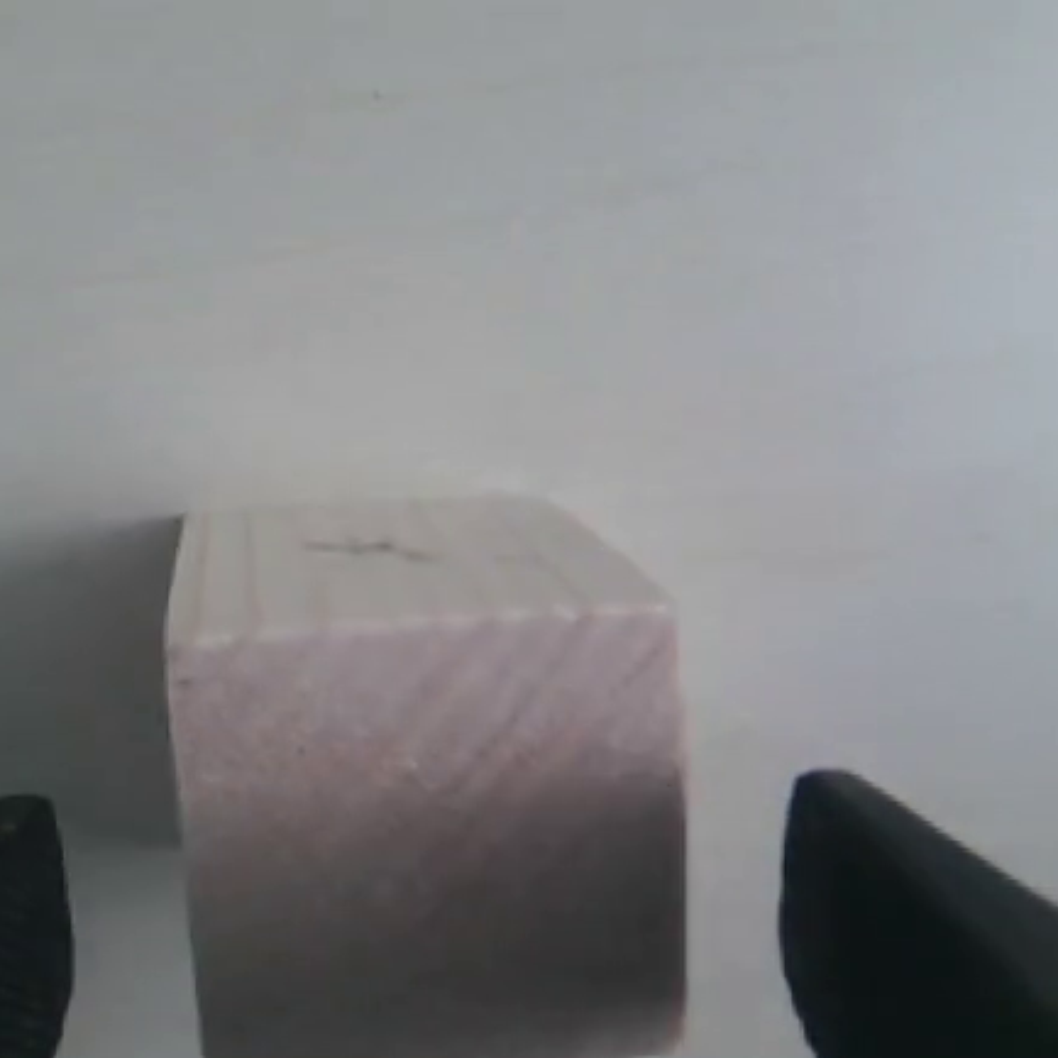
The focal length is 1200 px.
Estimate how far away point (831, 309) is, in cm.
16.5
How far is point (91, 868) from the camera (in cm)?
16.4
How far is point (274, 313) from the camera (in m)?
0.15
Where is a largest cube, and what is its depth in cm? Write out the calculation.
Location: (426, 697)
Opposite edges: (183, 809), (679, 770)
Apparent size = sqrt((679 - 183)**2 + (809 - 770)**2) = 498 px
Physical size ~ 4.6 cm
Distance from the camera = focal length * physical size / apparent size = 1200 * 4.6 / 498 = 11.1 cm
